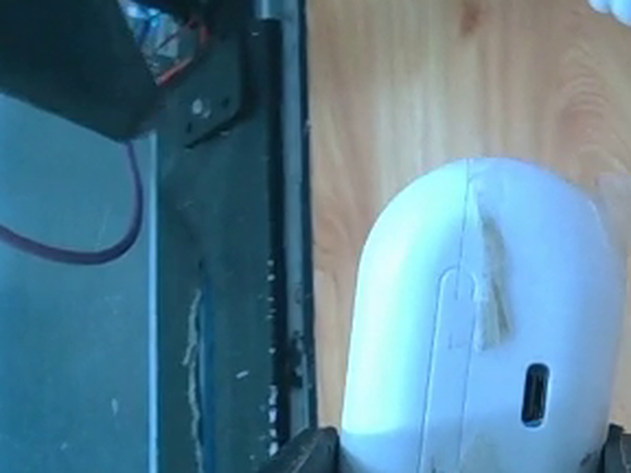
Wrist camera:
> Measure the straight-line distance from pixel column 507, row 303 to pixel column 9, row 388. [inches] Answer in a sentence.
The 3D distance between pixel column 507, row 303 and pixel column 9, row 388 comes to 28.2 inches.
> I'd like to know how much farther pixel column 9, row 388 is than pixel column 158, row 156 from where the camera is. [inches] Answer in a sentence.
The camera's distance to pixel column 9, row 388 is greater than its distance to pixel column 158, row 156 by 6.8 inches.
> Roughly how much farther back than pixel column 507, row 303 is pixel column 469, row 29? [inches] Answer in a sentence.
Compared with pixel column 507, row 303, pixel column 469, row 29 is farther from the lens by 10.5 inches.
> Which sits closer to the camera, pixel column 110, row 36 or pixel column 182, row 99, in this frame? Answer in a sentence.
From the camera's viewpoint, the closer of pixel column 110, row 36 and pixel column 182, row 99 is pixel column 110, row 36.
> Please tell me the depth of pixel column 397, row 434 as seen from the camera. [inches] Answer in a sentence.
Pixel column 397, row 434 lies at roughly 5.0 inches from the camera.
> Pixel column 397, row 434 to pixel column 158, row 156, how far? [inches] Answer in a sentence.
The estimated distance from pixel column 158, row 156 to pixel column 397, row 434 is 19.7 inches.
